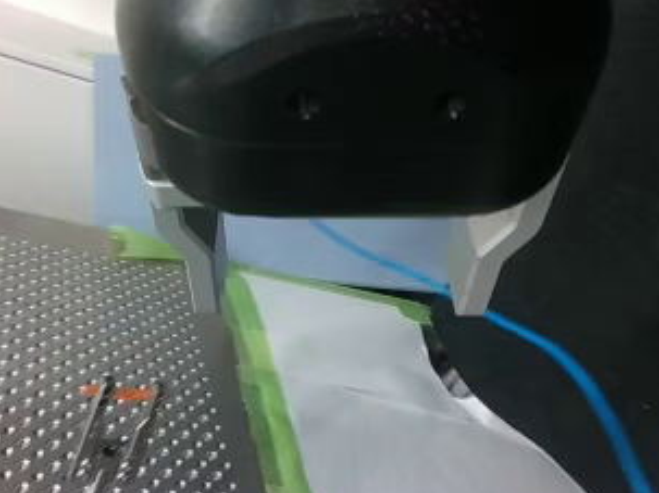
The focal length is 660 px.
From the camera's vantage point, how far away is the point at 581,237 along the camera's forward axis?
753 mm

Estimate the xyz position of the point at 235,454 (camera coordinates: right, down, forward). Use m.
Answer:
(-0.075, 0.169, 0.526)

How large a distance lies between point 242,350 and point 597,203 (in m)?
0.419

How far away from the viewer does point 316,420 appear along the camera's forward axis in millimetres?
620

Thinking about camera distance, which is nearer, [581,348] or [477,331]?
[581,348]

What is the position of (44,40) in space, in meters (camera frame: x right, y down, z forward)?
(-0.484, -0.351, 1.111)

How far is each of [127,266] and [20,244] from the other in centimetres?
10.9

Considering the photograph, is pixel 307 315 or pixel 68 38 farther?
pixel 68 38

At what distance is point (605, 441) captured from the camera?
73.3cm

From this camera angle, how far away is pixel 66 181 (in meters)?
1.151

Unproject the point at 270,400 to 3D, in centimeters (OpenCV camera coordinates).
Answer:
(-5.4, 14.3, 60.7)

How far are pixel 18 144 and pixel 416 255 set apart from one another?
690mm

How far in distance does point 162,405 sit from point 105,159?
494 millimetres

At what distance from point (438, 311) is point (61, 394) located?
22.48 inches

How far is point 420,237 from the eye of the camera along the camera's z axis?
41.58 inches

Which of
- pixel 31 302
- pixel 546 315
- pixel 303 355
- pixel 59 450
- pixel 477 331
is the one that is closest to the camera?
pixel 59 450

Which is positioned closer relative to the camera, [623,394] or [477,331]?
[623,394]

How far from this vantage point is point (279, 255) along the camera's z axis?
0.894 m

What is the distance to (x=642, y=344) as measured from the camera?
0.713 metres

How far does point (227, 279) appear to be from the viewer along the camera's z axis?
77.6cm

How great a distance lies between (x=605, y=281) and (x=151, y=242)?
506 mm

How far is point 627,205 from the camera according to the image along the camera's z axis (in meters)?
0.728

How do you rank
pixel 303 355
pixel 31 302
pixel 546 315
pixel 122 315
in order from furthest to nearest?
pixel 546 315 > pixel 303 355 > pixel 122 315 > pixel 31 302
